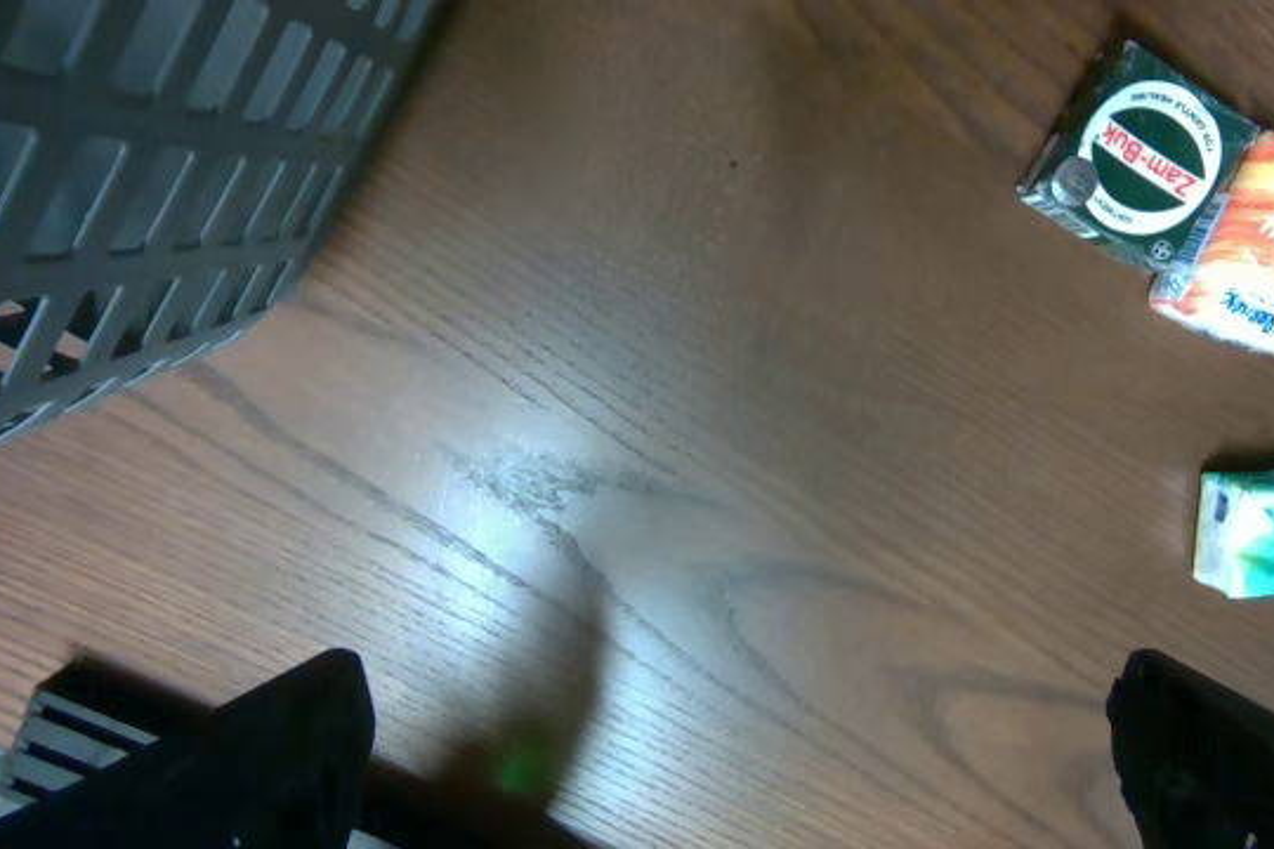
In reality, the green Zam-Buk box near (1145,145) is 7.0 centimetres wide.
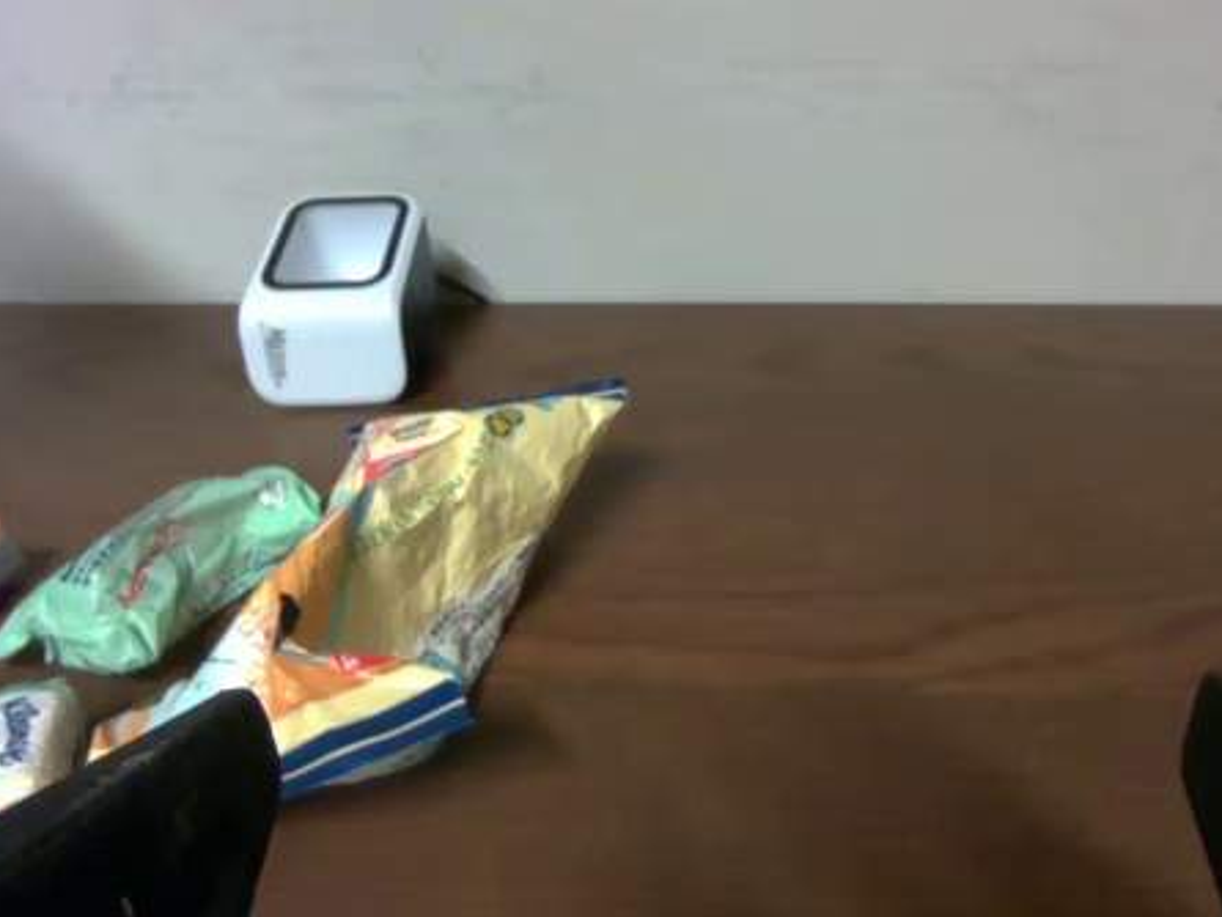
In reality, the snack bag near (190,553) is 4.7 centimetres wide.
